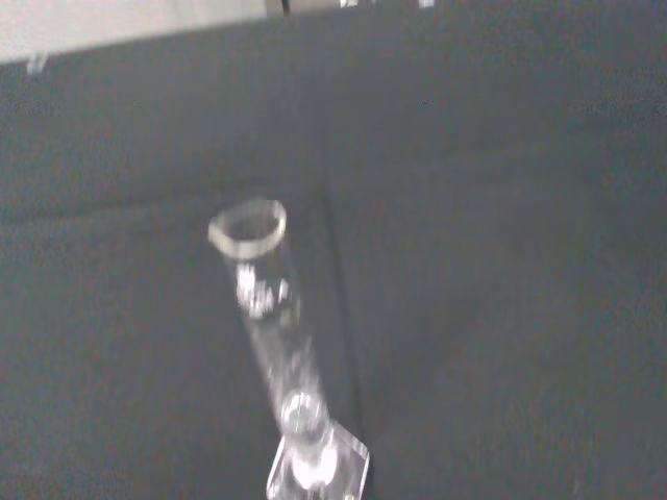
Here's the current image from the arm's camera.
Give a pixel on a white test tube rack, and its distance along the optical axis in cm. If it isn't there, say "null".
null
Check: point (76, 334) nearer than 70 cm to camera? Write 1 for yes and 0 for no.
1
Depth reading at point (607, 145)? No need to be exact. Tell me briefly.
About 58 cm from the camera.
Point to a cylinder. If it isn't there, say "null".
(273, 344)
